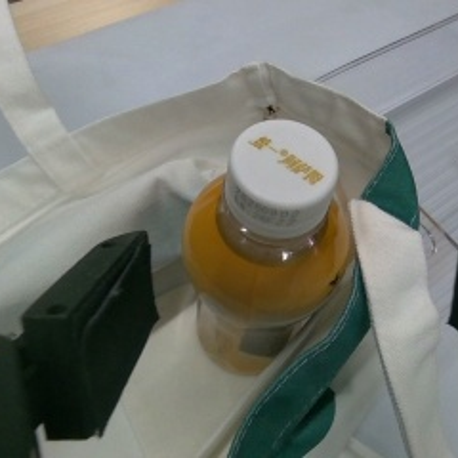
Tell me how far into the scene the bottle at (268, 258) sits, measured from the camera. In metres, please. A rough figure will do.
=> 0.12 metres
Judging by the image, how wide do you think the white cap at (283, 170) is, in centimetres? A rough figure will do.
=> 3 centimetres
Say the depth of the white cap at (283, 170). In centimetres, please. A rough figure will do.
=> 11 centimetres
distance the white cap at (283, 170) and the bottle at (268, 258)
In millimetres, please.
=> 29 millimetres
